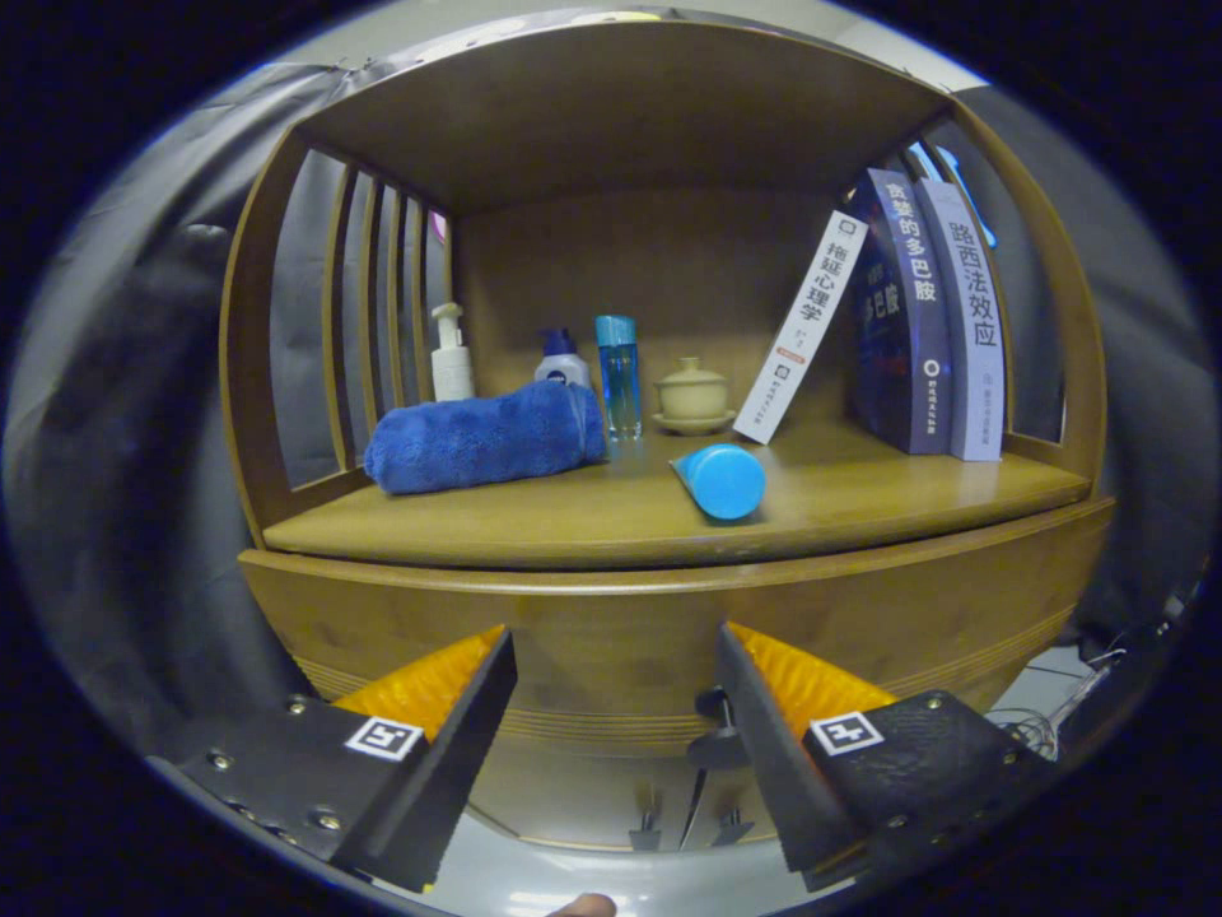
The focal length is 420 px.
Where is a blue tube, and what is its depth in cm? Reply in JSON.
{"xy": [724, 480], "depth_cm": 16.3}
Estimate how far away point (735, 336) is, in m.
0.455
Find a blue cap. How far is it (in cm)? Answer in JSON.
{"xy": [559, 341], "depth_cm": 43.2}
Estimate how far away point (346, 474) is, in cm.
27.9
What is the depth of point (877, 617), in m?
0.139
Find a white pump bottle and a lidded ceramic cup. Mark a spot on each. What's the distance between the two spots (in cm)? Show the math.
White pump bottle: at (449, 357), depth ≈ 40.2 cm
Lidded ceramic cup: at (693, 395), depth ≈ 38.0 cm
Offset in the image plane ≈ 25.6 cm
Depth offset = 40.2 − 38.0 = 2.2 cm
Total distance = √(offset in the image plane² + depth offset²) = √(25.6² + 2.2²) = 25.7 cm
